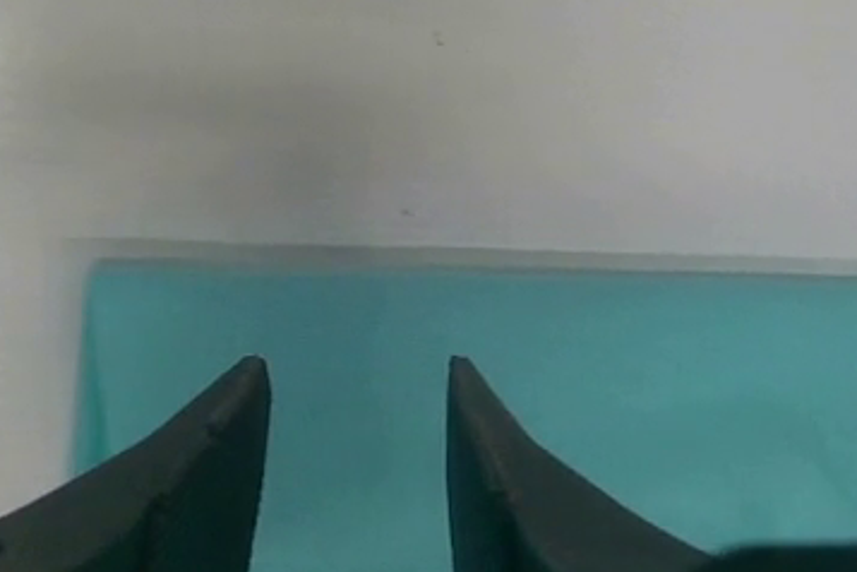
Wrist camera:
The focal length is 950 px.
[request] Advance the TCP 12 centimeters along its approach direction: would it remain short of the teal cloth at <750, 407>? Reply YES or NO.
[reply] NO
[request] Is the teal cloth at <750, 407> left or right of the robot hand?
[reply] Right.
